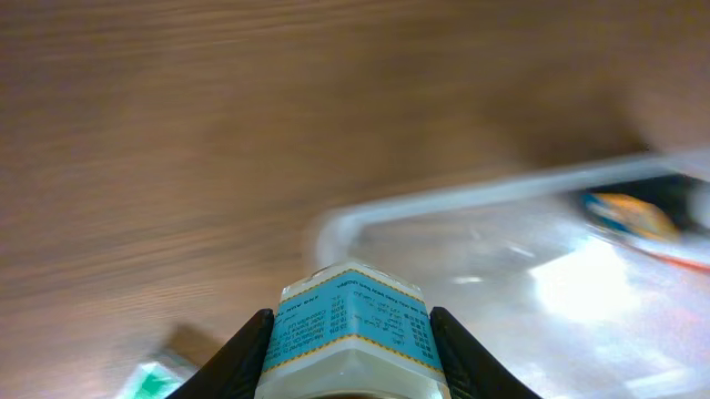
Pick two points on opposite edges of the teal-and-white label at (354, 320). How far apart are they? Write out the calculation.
True span ≈ 3.7 cm
Endpoints: (275, 320), (428, 320)
Span in the image = 428 - 275 = 153 px
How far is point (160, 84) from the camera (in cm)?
26.2
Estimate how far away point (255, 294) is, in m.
0.279
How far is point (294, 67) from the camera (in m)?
0.269
